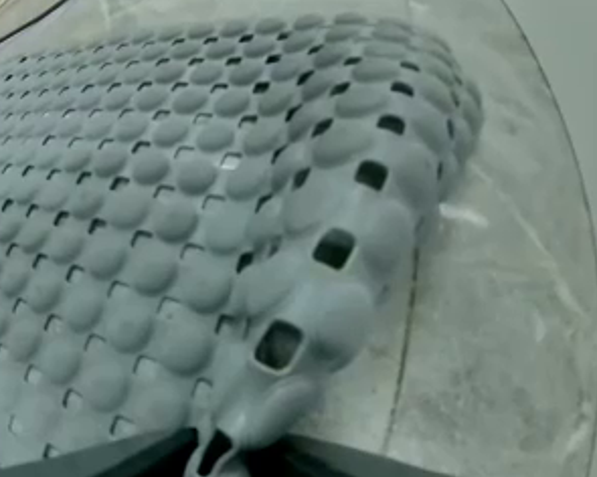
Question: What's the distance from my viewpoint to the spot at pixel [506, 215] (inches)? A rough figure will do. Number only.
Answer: 6

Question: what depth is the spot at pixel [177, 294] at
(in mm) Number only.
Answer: 115

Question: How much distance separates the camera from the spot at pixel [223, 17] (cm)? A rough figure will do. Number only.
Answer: 23

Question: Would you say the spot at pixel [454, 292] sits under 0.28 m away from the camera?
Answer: Yes.

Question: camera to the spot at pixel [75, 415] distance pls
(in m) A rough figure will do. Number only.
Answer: 0.09

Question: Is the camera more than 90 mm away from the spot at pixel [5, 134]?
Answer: Yes.

